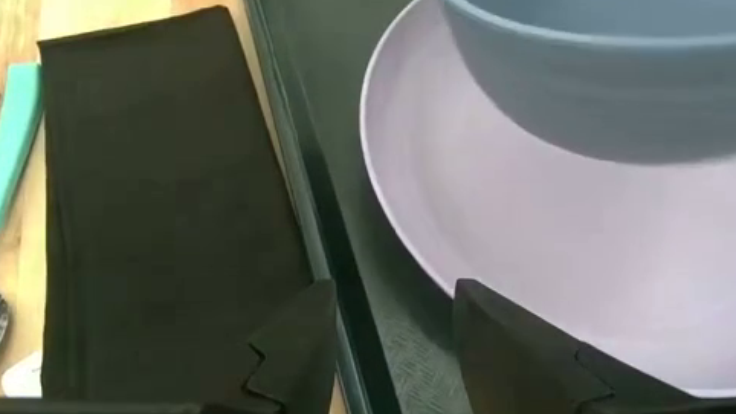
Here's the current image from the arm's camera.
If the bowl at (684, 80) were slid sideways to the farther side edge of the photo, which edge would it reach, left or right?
Left
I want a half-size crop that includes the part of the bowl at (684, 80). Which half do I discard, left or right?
Left
